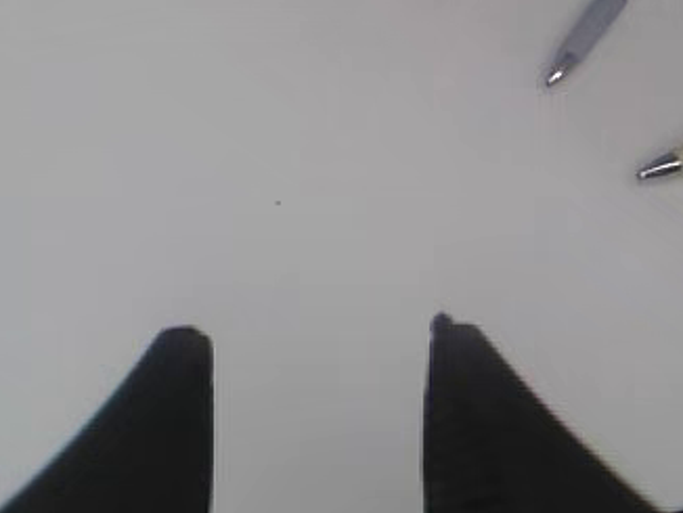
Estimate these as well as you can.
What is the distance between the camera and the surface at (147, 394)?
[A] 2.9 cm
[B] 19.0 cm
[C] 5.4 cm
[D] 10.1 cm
D
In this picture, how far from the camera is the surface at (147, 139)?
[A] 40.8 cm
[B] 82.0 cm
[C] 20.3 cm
A
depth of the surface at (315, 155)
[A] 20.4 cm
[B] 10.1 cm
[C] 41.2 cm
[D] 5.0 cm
C
